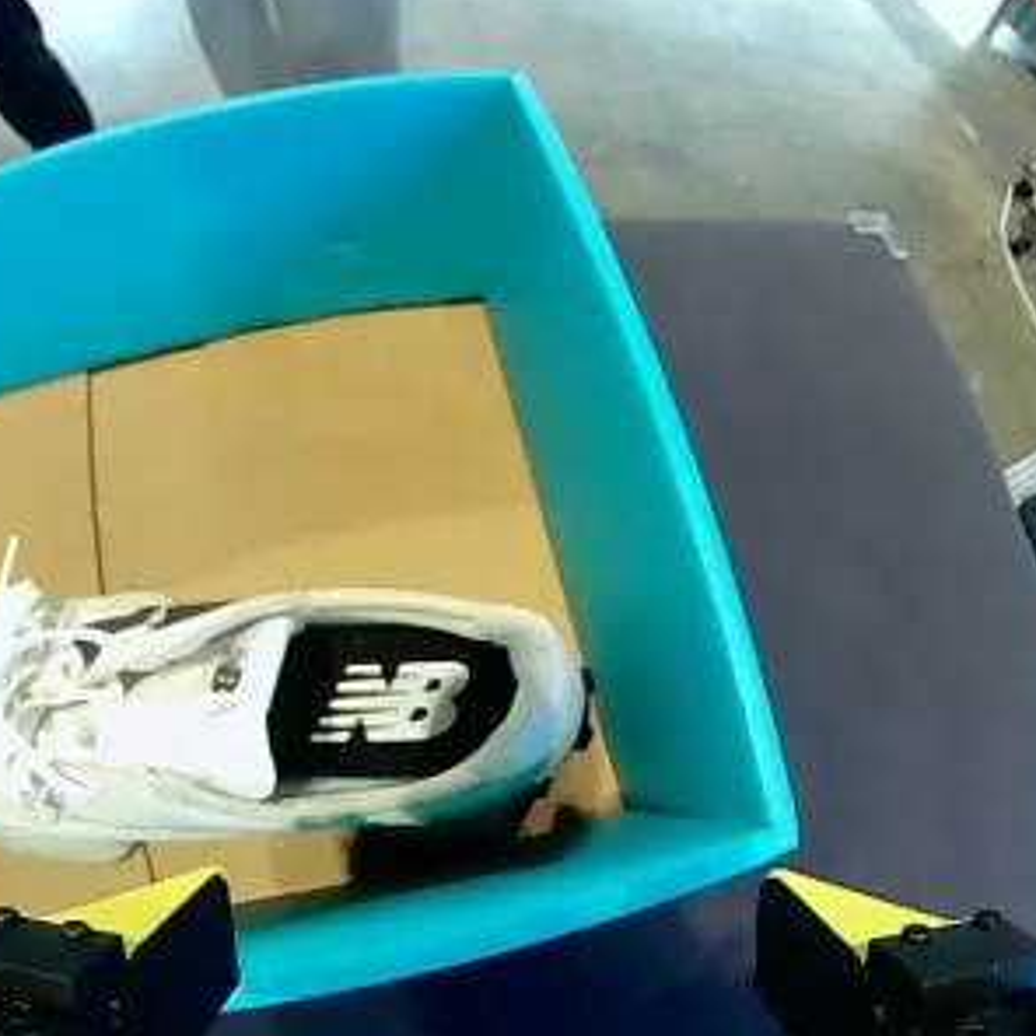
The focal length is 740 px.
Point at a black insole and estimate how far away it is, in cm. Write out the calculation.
Pixel: (376, 701)
Opposite edges: (390, 624), (390, 778)
Apparent size = 778 - 624 = 154 px
True size ≈ 4.4 cm
Distance from the camera = focal length * true size / apparent size = 740 * 4.4 / 154 = 21.1 cm
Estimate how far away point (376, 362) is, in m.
0.346
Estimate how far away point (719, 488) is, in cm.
36.6
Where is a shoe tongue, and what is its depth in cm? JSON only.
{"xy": [190, 719], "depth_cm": 19.7}
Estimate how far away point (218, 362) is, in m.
0.336
